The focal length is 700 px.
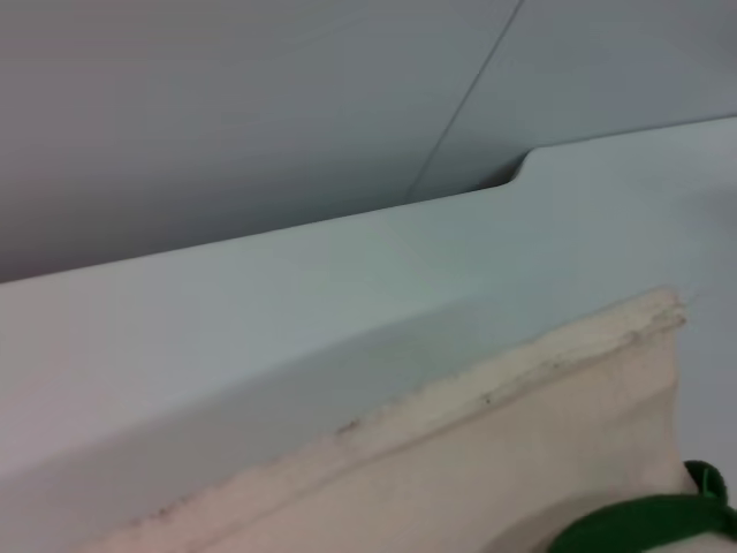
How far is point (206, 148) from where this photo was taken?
0.963 ft

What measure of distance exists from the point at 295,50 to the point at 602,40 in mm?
192

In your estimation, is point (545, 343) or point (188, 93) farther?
point (188, 93)

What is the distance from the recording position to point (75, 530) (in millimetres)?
216

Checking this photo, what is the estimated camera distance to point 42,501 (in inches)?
8.57

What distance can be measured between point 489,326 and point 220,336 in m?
0.125

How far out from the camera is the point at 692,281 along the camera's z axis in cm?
39.9

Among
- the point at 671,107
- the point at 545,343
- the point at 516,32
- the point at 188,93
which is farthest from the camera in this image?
the point at 671,107

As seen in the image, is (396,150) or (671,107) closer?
(396,150)

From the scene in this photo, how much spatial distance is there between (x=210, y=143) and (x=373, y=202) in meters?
0.120

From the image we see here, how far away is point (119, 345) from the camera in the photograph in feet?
0.841

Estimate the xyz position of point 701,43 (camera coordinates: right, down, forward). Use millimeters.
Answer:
(216, -150, 448)

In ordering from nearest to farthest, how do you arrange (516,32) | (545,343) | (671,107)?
(545,343) → (516,32) → (671,107)

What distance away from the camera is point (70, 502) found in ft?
0.723

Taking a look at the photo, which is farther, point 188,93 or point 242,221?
point 242,221

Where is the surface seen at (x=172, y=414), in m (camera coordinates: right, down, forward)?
(-0.066, 0.047, 0.248)

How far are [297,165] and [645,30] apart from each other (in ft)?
0.718

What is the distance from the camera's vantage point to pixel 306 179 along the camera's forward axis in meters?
0.343

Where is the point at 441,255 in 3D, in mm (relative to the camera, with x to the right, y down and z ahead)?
(40, -12, 344)

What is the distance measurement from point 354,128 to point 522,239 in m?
0.109

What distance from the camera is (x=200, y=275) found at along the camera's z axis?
0.288 metres

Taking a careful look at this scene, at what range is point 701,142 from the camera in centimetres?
51.4

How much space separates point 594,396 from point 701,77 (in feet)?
1.136
